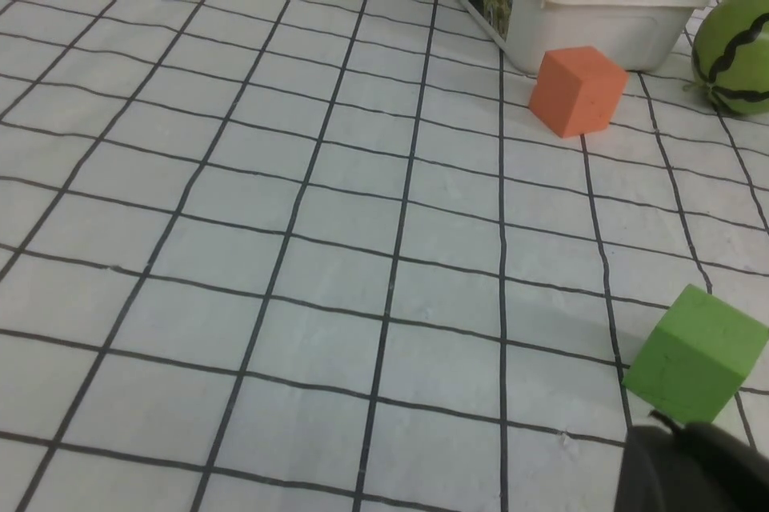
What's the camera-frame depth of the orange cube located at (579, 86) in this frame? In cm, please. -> 37.9 centimetres
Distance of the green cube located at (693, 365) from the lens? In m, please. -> 0.256 metres
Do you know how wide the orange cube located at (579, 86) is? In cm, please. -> 4.6 centimetres
